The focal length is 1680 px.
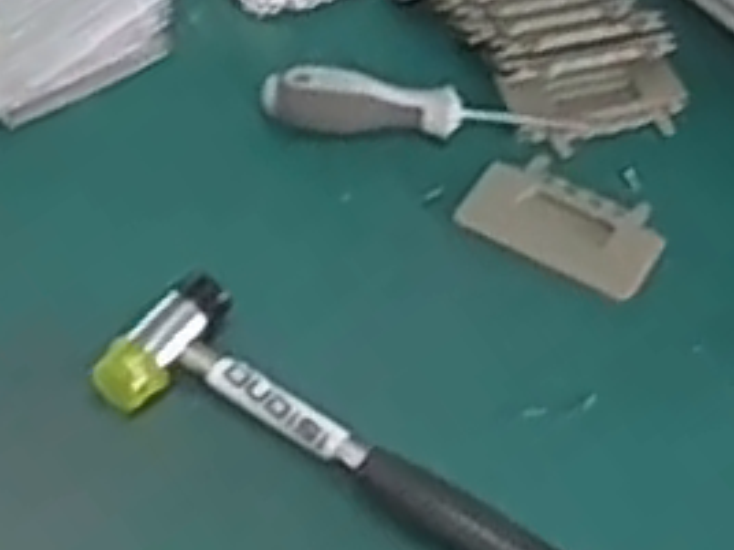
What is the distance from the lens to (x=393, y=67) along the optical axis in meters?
0.774

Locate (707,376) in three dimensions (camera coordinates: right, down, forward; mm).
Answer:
(139, 42, 683)

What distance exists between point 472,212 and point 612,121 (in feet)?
0.300

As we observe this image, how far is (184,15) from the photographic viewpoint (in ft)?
2.627

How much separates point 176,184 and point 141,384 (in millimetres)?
124

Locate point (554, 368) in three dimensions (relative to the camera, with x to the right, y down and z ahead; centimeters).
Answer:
(7.8, 3.9, 69.6)

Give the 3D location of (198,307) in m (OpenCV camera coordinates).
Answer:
(-0.067, 0.013, 0.679)

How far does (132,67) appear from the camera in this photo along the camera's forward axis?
2.542ft

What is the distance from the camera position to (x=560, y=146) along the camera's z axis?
76.3 cm

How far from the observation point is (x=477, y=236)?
28.43 inches

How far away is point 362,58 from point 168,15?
0.095 metres

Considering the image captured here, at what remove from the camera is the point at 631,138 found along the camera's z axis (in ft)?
2.526

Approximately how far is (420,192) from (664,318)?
0.403 ft

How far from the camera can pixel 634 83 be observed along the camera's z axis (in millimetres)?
784

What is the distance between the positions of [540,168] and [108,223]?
0.193 metres

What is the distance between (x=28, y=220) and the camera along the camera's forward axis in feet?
2.399

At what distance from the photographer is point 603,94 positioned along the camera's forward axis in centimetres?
78.1
